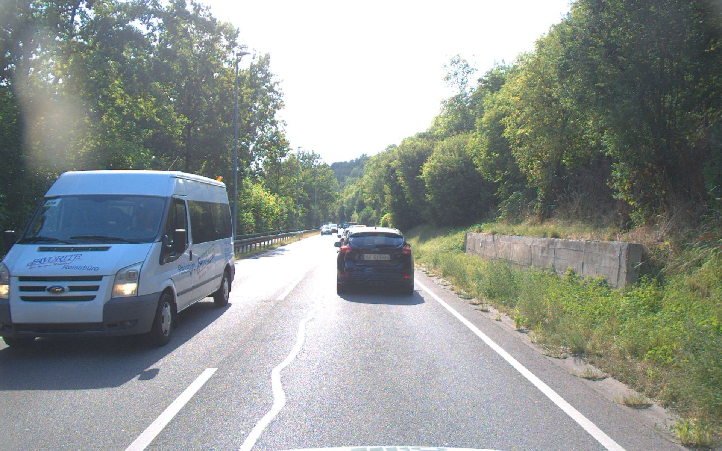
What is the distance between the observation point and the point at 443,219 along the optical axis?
43955mm

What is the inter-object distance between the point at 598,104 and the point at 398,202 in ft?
143

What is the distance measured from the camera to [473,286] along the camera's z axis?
46.7 feet

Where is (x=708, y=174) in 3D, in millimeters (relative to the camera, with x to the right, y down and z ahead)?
(6130, -805, 10898)

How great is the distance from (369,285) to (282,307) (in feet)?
9.47

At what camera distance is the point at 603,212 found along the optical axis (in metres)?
17.5

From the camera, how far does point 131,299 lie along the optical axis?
907 centimetres

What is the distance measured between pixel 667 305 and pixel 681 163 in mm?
4898

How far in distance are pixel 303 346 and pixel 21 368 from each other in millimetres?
3067

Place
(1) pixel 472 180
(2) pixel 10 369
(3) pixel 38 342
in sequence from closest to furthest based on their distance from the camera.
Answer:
(2) pixel 10 369 < (3) pixel 38 342 < (1) pixel 472 180

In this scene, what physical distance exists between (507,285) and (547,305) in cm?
170

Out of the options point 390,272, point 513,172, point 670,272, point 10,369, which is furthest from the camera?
point 513,172

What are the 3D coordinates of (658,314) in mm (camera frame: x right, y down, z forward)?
(4062, 1226, 8458)

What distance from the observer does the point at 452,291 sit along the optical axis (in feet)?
47.6

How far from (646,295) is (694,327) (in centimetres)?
318

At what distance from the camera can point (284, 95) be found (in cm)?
5075

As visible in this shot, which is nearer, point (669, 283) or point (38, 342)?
point (38, 342)

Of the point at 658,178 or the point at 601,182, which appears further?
the point at 601,182

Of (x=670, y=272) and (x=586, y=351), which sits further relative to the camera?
(x=670, y=272)

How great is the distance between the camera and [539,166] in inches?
872

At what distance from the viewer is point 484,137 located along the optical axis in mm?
35722

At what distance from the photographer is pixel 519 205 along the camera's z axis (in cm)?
2506

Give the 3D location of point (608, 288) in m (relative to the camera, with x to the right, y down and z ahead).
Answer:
(4.09, 1.08, 10.29)
